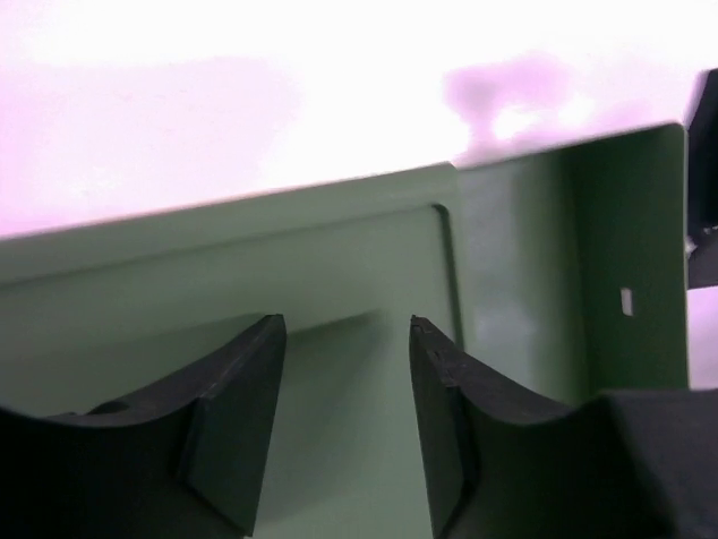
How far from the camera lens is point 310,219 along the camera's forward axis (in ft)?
0.51

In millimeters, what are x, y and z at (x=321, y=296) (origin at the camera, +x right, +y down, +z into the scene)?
(-14, 10, 163)

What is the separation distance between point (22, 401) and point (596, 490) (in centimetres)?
17.1

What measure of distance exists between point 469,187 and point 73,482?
0.738ft

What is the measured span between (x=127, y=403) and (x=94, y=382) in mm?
89

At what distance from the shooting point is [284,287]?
6.27 inches

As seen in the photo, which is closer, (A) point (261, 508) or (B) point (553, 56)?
(A) point (261, 508)

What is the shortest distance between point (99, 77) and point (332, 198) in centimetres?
11.6

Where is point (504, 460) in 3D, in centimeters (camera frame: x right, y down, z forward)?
(1.8, 2.3, 5.4)

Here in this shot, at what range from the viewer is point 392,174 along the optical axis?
16.5 centimetres

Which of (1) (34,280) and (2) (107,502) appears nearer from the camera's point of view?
(2) (107,502)

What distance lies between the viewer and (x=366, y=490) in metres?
0.18

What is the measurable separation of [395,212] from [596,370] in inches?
7.83

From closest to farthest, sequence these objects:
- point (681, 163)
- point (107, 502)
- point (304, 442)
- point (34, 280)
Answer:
point (107, 502) < point (34, 280) < point (304, 442) < point (681, 163)

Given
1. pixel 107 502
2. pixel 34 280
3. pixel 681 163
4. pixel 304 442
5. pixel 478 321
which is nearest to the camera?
pixel 107 502

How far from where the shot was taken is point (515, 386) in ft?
0.29

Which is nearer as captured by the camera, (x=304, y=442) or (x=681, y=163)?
(x=304, y=442)

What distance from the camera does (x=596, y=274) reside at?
10.22 inches

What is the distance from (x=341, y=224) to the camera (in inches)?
6.28

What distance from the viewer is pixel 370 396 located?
17.5 cm

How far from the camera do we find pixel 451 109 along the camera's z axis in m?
0.25

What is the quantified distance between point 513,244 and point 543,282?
0.105ft

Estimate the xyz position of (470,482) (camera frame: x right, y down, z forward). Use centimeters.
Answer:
(1.7, 3.3, 6.8)
